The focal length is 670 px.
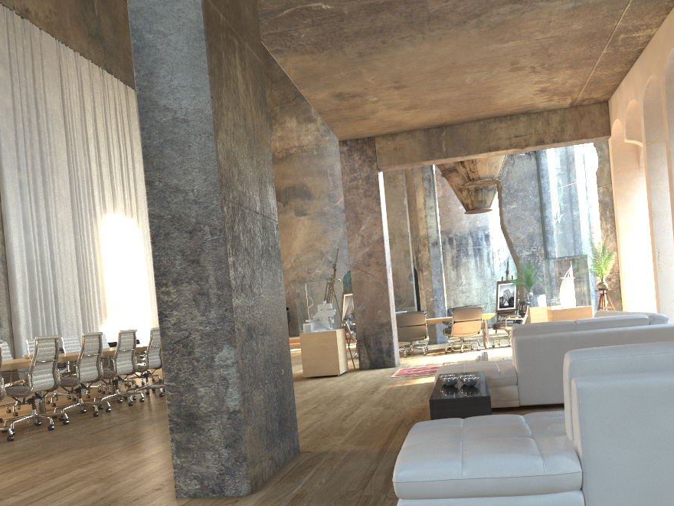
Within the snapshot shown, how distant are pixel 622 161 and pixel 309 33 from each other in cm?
594

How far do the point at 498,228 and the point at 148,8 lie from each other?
861 inches

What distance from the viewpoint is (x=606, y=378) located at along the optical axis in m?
2.41

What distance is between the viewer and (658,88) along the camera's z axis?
28.7ft

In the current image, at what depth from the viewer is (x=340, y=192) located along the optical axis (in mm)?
25856

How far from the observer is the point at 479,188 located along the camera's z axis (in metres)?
19.9

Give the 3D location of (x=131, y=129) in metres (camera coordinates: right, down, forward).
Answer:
(-6.34, -3.77, 21.24)

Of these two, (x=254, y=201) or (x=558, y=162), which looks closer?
(x=254, y=201)

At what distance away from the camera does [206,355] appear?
3672 mm

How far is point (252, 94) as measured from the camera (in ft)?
14.9

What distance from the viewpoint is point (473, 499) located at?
2430 millimetres

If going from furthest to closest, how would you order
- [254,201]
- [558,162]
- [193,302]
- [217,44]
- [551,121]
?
[558,162], [551,121], [254,201], [217,44], [193,302]

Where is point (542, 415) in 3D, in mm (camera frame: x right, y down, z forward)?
(989, 777, 3182)

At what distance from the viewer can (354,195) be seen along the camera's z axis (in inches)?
451

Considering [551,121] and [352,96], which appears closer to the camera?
[352,96]

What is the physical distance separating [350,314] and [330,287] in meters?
37.7

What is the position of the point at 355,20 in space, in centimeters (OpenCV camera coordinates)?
(18, -229, 702)

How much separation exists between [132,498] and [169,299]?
1.17m

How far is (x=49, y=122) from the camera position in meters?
17.0

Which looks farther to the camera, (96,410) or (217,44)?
(96,410)

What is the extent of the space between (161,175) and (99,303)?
1531cm

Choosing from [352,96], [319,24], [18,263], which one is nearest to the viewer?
[319,24]

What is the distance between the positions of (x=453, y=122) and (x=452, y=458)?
30.1 ft
